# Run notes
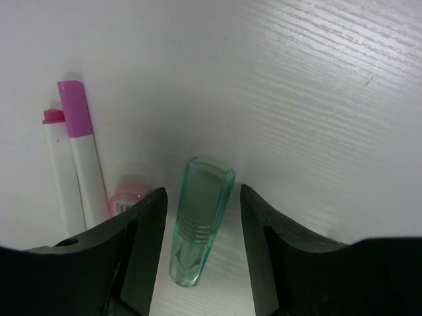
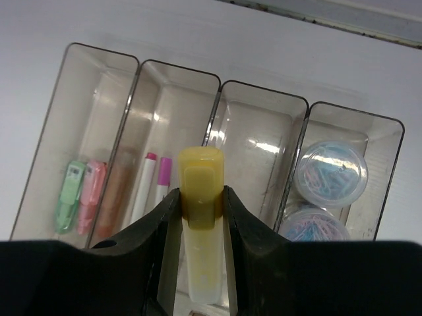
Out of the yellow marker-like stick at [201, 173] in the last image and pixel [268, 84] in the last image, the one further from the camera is pixel [268, 84] in the last image.
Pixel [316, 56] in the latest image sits 27.8 cm from the camera.
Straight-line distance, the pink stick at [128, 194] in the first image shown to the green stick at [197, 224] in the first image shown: 4.3 cm.
